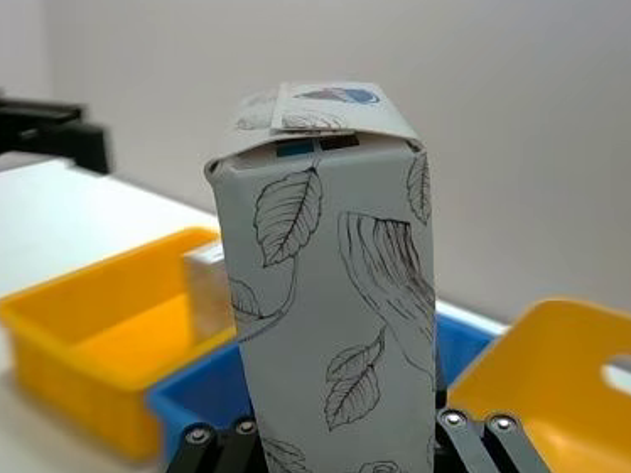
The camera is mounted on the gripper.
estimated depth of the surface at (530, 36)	55.6 cm.
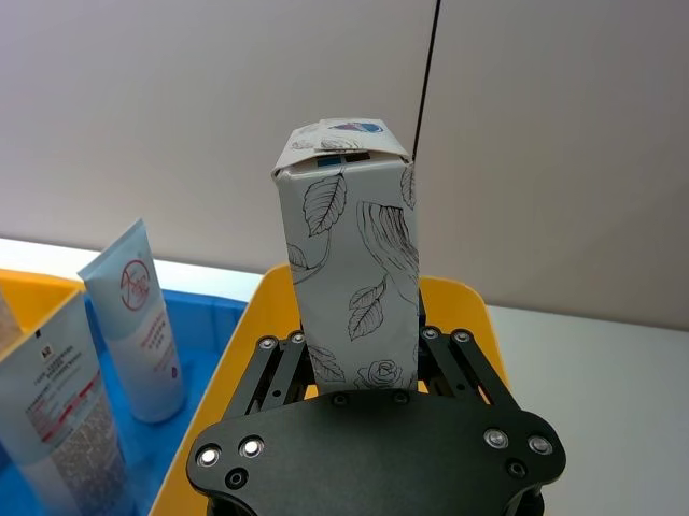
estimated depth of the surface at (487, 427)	10.9 cm.
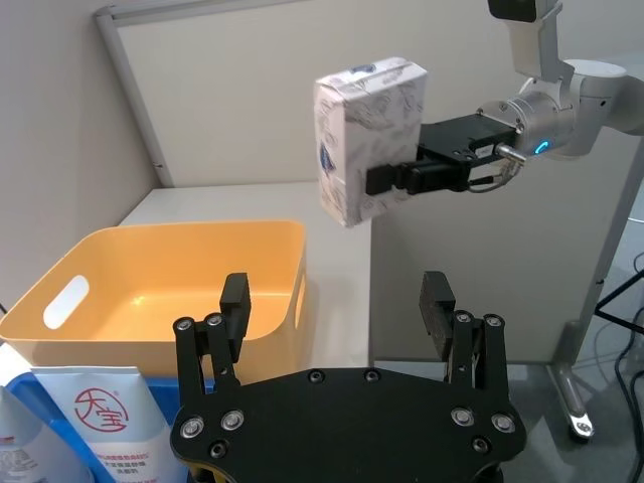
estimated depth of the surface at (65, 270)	44.3 cm.
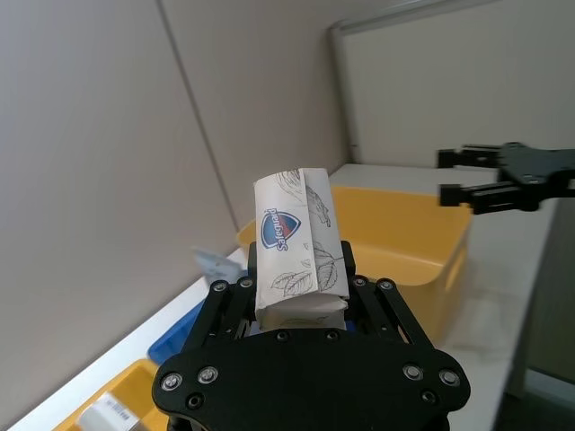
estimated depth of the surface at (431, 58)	78.6 cm.
